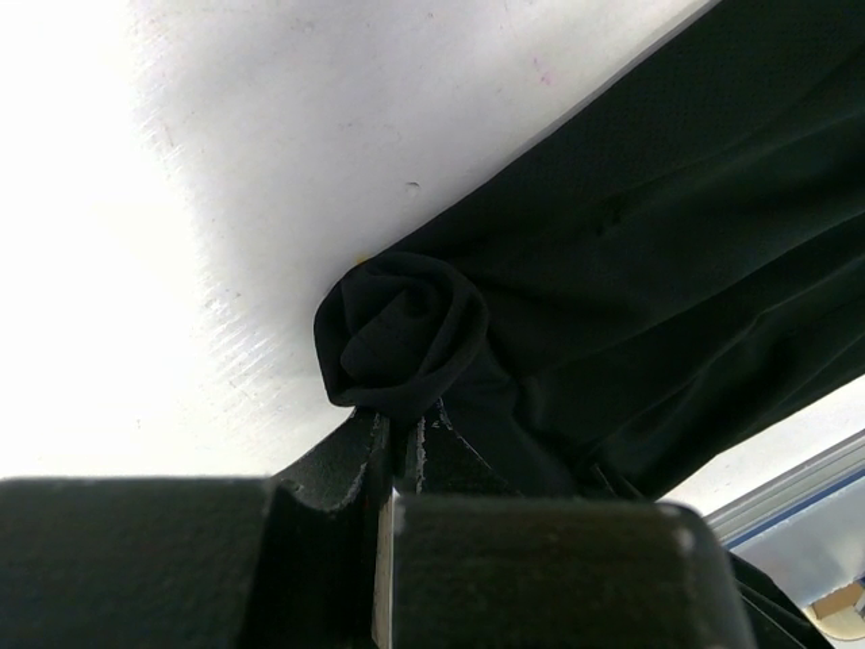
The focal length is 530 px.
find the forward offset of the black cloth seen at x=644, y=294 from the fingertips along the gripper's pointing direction about 2.0 cm
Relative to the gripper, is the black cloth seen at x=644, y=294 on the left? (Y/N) N
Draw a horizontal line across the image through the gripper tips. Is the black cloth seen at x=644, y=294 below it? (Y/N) N
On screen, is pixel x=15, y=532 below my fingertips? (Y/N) Y
